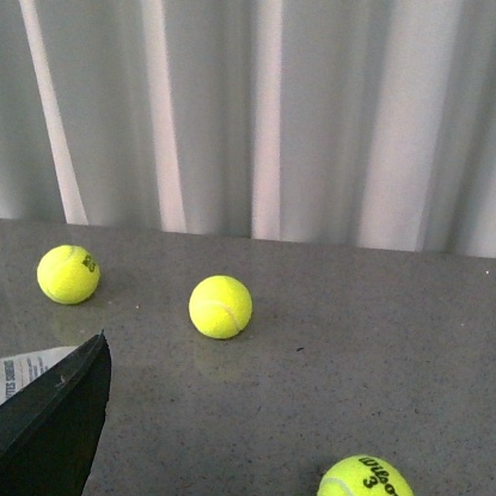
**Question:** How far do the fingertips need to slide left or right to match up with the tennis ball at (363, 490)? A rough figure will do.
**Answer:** right: 6 centimeters

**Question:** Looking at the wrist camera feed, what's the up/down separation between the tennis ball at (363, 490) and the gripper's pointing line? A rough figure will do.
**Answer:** down: 22 centimeters

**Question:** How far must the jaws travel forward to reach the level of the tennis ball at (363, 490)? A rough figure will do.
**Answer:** 11 centimeters

